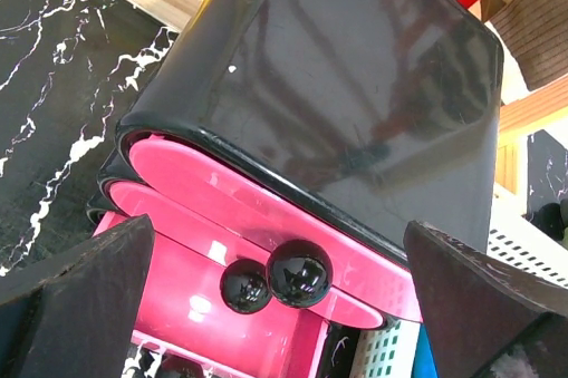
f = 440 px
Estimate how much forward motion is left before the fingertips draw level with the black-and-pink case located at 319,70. 3.3 inches
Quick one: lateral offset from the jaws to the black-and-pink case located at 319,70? Right 0.6 inches
